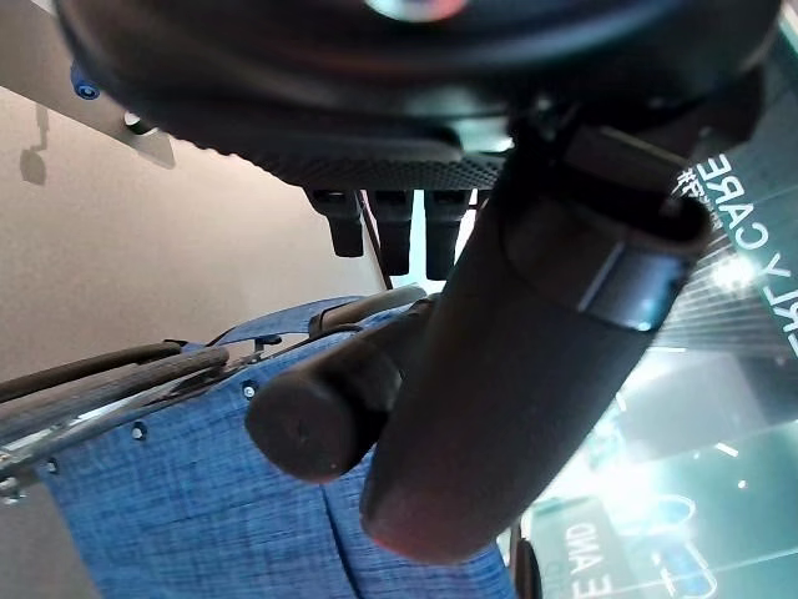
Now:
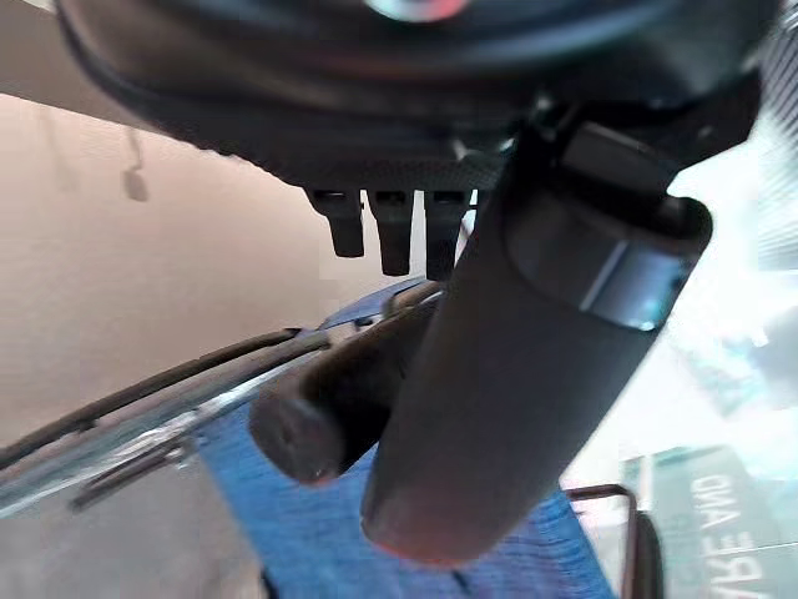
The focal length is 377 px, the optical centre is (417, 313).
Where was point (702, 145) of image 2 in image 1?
on the gripper
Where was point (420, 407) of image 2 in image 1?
on the gripper
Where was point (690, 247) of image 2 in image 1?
on the gripper
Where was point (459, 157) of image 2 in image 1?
on the gripper
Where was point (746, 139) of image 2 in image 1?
on the gripper
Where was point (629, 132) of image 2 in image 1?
on the gripper
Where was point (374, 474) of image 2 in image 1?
on the gripper
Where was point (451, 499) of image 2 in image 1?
on the gripper
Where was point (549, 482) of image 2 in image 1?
on the gripper
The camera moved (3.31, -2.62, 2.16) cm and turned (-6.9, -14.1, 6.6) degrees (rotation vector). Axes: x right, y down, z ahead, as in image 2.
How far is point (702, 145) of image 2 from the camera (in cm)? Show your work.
Same point in image 1: it moves with the camera, so can't triangulate
Depth by eye ≈ 5.4 cm
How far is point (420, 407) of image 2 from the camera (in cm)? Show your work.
Same point in image 1: it moves with the camera, so can't triangulate
Depth by eye ≈ 7.4 cm
